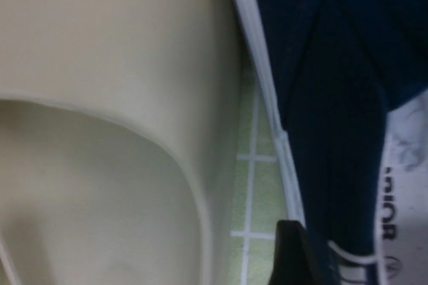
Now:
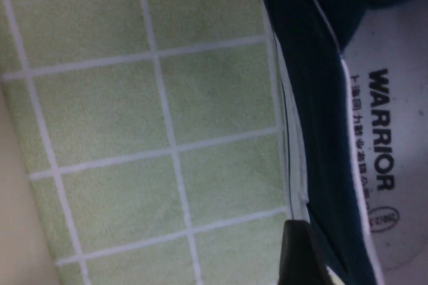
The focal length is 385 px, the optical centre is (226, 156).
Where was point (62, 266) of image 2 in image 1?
[229, 241]
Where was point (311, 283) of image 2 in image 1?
on the gripper
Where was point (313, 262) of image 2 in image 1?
on the gripper
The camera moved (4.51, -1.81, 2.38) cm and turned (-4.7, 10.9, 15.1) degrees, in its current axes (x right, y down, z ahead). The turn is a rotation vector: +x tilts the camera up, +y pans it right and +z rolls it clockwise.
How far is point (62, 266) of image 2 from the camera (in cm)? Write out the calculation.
In image 1: (229, 241)
Lens distortion: small
Without the rotation = (229, 241) rotated by (4.7, -10.9, -15.1) degrees = (174, 215)
Parallax in x = 174 - 62 = 112 px
Pixels from centre = 174 - 226 = -52 px
Depth = (focal length · move right - pixels from centre · move ahead) / parallax = (385 · 4.51 - (-52) · 2.38) / 112 = (1736.35 - (-123.76)) / 112 = 1860.11 / 112 = 16.6 cm
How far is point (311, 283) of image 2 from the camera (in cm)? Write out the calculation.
In image 1: it moves with the camera, so can't triangulate
Depth ≈ 8.6 cm
